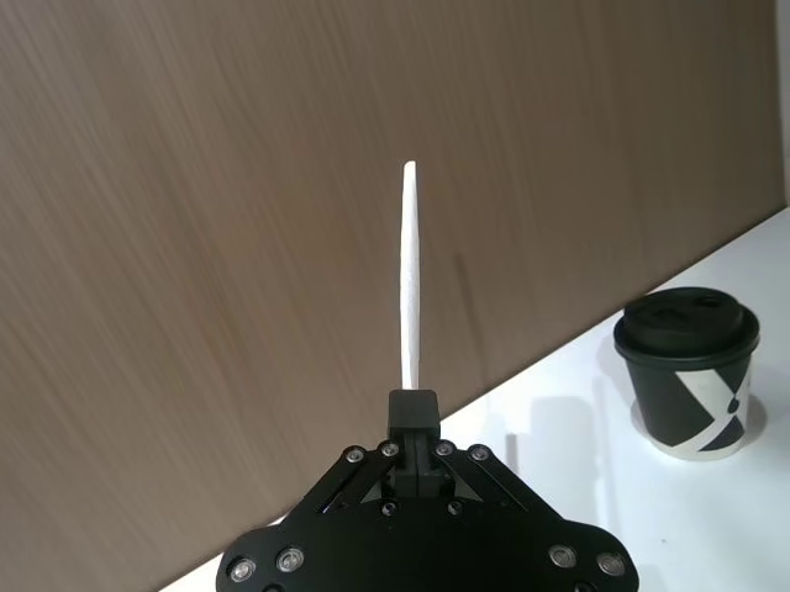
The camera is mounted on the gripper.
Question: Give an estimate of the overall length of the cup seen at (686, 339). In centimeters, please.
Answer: 12.4cm

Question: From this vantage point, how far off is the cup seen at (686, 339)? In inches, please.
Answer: 12.1in

